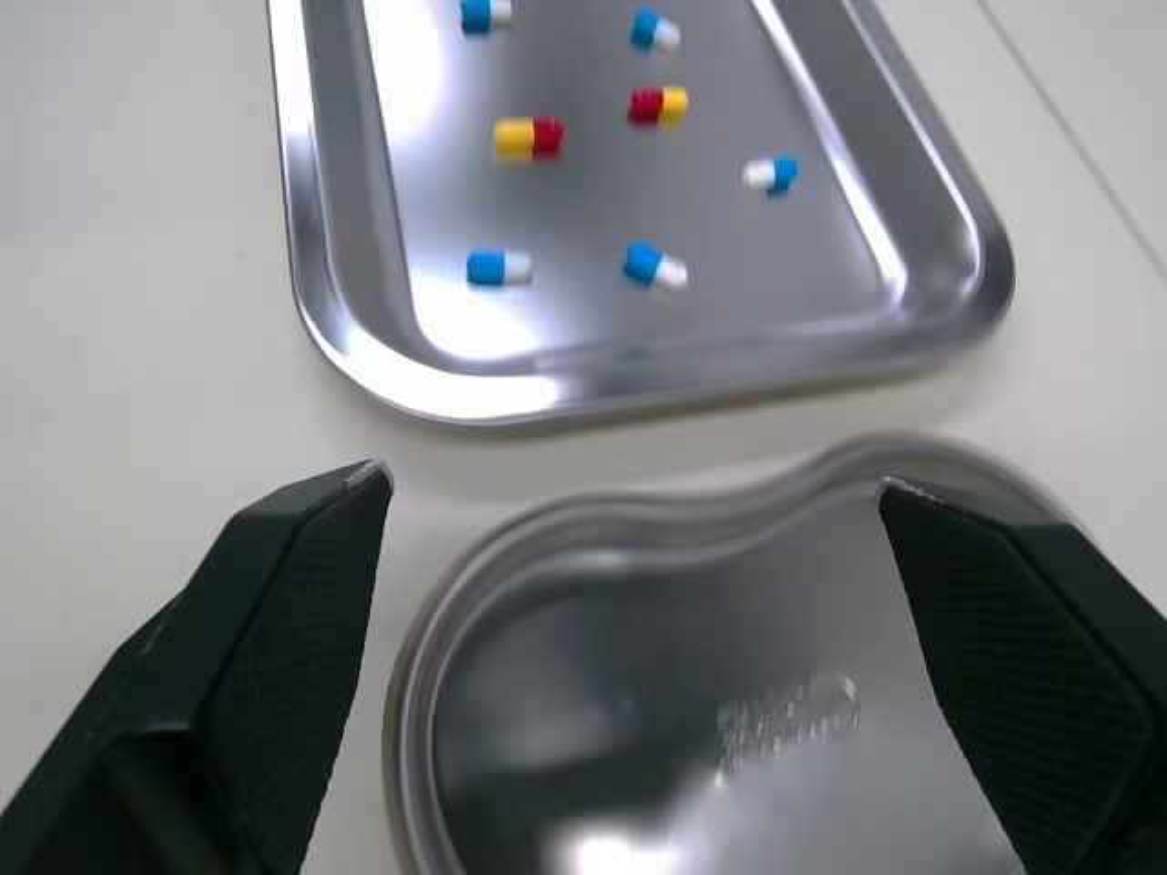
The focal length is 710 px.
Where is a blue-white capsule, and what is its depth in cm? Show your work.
Location: (653, 31)
Opposite edges: (633, 30), (679, 30)
Size in pixels = 679 - 633 = 46 px
Real size ≈ 1.7 cm
Distance = focal length · real size / size in pixels = 710 · 1.7 / 46 = 26.2 cm
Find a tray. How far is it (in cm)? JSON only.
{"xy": [872, 272], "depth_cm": 23.6}
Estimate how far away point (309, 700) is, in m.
0.070
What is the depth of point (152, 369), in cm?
18.0
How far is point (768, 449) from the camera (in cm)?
19.1
